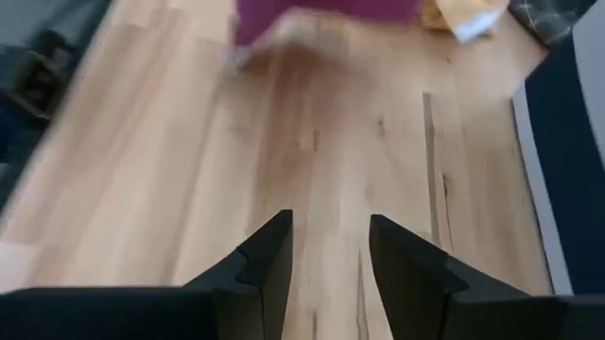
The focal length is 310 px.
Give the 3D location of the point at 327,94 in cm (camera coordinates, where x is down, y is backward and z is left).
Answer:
(-8.2, -33.1, -2.7)

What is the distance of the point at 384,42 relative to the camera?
14.77 inches

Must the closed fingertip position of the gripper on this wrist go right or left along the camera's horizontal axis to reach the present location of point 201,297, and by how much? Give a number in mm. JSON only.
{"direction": "left", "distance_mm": 22}

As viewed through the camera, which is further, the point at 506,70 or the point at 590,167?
the point at 506,70

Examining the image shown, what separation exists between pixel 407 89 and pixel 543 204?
181 mm

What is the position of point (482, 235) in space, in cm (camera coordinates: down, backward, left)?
(6.1, -28.6, -17.0)

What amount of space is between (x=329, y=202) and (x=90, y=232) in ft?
0.65

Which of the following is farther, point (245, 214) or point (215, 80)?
point (215, 80)

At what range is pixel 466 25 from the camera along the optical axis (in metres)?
0.34

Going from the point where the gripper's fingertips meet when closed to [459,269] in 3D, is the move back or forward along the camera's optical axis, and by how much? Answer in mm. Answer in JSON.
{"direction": "back", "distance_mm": 43}

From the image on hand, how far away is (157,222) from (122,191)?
1.66 inches

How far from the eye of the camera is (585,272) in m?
0.25

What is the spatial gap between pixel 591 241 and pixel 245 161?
0.992ft

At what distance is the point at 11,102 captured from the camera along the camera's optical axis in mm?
237

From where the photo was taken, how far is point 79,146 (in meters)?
0.27

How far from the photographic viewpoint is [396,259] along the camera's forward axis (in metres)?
0.08

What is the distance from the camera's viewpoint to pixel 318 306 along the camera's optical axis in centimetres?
23.7

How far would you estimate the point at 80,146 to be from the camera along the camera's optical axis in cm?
26.7

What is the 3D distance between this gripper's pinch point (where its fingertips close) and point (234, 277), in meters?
0.05

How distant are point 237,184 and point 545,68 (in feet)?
1.12

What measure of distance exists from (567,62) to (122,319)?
39.7cm

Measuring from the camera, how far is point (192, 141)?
285mm

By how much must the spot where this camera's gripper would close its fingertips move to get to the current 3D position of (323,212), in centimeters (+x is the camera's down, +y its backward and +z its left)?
(1.9, -16.3, -0.9)

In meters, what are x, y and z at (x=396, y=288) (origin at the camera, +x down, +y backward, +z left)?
(0.031, -0.080, -0.025)

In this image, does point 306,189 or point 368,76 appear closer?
point 306,189
